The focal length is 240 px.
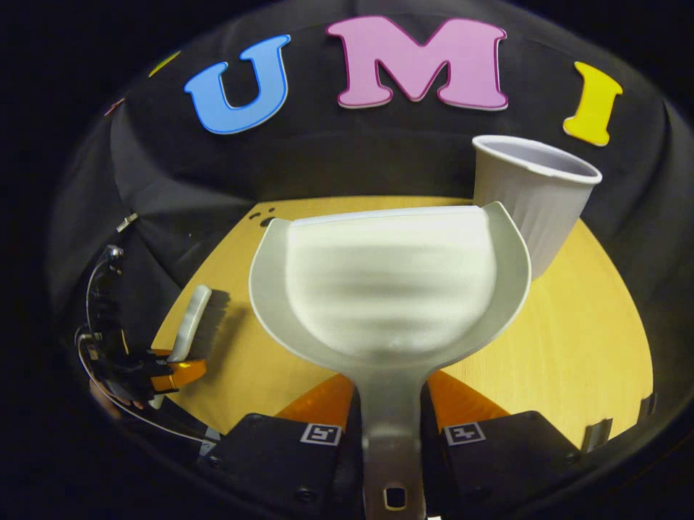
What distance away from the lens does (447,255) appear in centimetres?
16.6

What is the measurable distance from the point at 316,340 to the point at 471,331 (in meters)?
0.110

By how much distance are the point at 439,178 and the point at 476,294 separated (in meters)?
0.508

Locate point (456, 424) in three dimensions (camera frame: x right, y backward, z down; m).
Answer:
(0.040, -0.063, 0.076)

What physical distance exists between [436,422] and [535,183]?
0.317 metres

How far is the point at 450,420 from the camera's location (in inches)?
2.62

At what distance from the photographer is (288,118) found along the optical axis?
456 mm

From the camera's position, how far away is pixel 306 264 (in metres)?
0.196

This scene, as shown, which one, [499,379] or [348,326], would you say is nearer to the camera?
[348,326]

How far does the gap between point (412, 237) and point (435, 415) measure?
0.144 metres

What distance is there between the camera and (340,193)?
679 mm

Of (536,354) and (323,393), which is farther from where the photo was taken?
(536,354)

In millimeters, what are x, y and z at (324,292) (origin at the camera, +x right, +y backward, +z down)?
(-18, -183, 29)

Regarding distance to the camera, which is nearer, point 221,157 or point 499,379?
point 499,379

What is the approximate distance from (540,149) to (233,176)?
863 mm

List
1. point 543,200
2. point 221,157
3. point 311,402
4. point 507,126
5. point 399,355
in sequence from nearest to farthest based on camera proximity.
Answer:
point 311,402 → point 399,355 → point 543,200 → point 507,126 → point 221,157

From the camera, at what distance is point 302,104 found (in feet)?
1.361

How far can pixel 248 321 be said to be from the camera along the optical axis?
439mm

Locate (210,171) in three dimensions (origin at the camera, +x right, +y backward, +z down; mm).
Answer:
(-492, -649, -343)

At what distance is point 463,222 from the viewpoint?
6.62 inches

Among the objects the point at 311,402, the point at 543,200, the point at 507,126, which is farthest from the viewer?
the point at 507,126

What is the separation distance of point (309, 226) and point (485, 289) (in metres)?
0.158

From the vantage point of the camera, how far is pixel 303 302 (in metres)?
0.183
